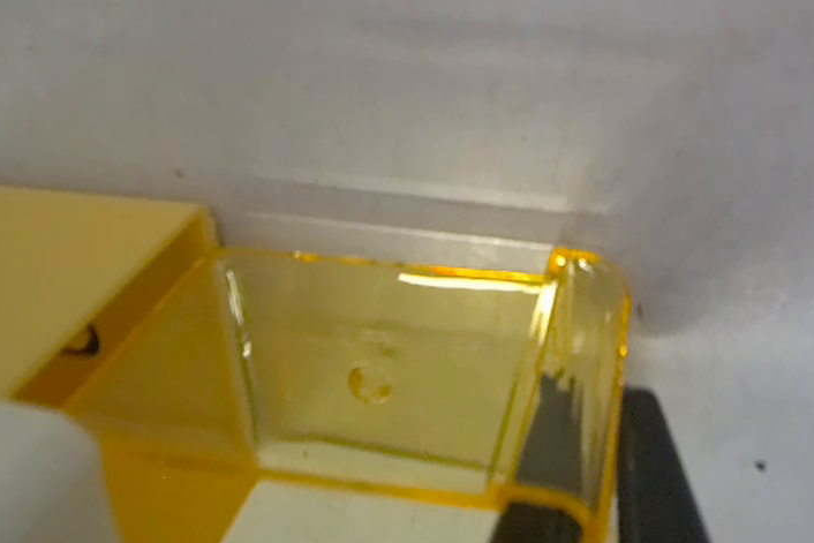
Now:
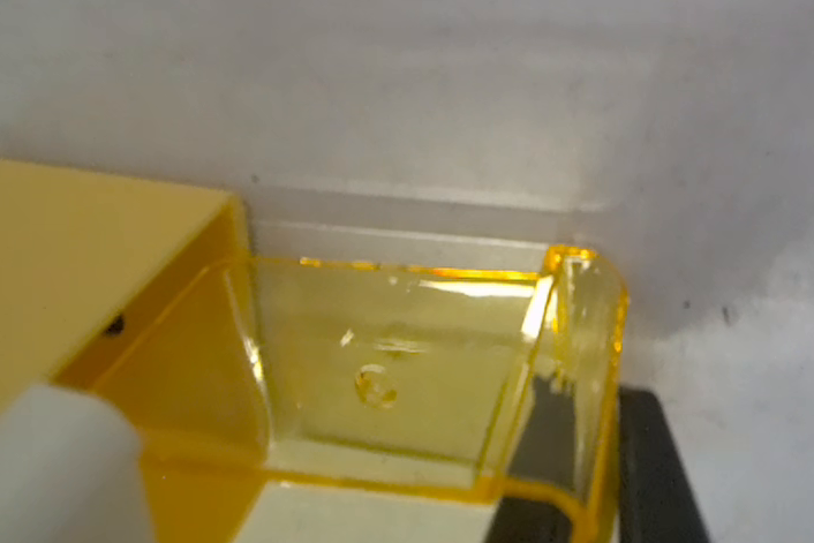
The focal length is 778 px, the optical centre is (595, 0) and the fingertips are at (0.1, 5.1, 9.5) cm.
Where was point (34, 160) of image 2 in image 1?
[3, 181]
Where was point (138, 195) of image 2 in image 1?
[106, 212]
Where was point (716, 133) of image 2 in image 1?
[687, 138]
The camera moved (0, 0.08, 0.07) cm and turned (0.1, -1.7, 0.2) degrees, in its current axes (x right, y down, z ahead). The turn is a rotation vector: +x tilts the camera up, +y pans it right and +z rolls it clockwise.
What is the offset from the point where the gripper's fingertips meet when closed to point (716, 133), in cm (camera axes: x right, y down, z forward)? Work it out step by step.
Same point in image 1: (687, 138)
Lens distortion: small
Without the rotation = (687, 138) rotated by (-0.1, 1.7, -0.2) degrees = (711, 140)
Parallax in y = 140 - 133 = 7 px, too small to triangulate
Estimated depth ≈ 9.4 cm
Right of the camera = (x - centre x) * depth / focal length = (716 - 595) * 9.4 / 778 = 1.5 cm
Down from the camera = (y - centre y) * depth / focal length = (133 - 0) * 9.4 / 778 = 1.6 cm
Offset = (right, down, depth) - fingertips = (1.5, 1.6, 9.4) - (0.1, 5.1, 9.5) = (1.4, -3.5, -0.1) cm
Between the fingers? no
